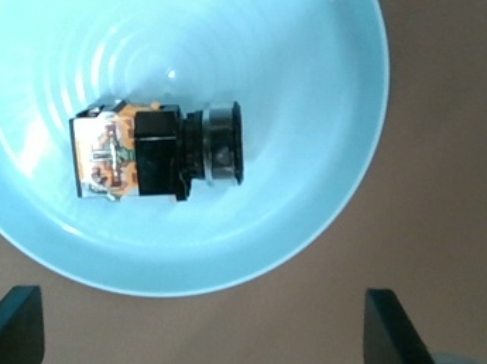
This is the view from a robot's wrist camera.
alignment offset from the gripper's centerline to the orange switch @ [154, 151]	left 0.02 m, up 0.04 m
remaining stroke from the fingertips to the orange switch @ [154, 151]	0.05 m
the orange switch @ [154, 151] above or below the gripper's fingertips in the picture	above
